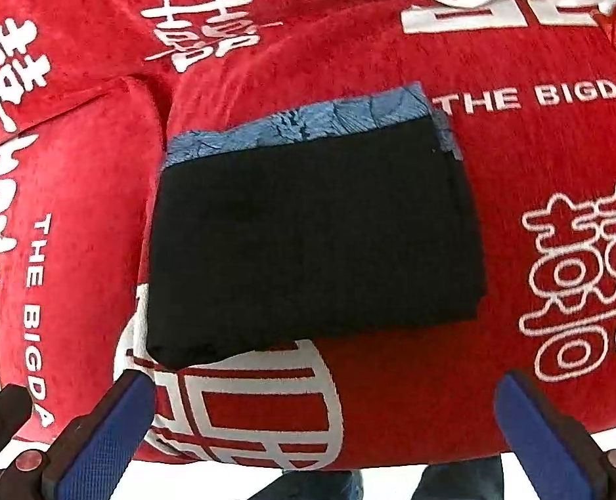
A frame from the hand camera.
Q1. How far from the camera would you say the sofa at (595,177) is?
A. 9 cm B. 17 cm C. 32 cm
A1. C

Q2. How far from the camera would you say the spot at pixel (487,256) is?
A. 21 cm B. 34 cm
A2. B

Q3. How far from the camera would you say the spot at pixel (129,152) is?
A. 31 cm B. 50 cm
A3. B

Q4. How far from the camera would you say the spot at pixel (458,107) is?
A. 38 cm B. 23 cm
A4. A

Q5. How far from the camera would you say the pants at (313,237) is?
A. 30 cm B. 45 cm
A5. A

